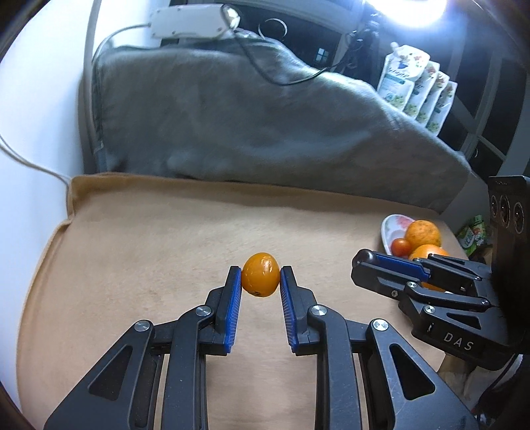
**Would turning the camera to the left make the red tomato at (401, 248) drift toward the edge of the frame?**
Yes.

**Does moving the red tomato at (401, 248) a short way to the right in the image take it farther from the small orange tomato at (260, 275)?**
Yes.

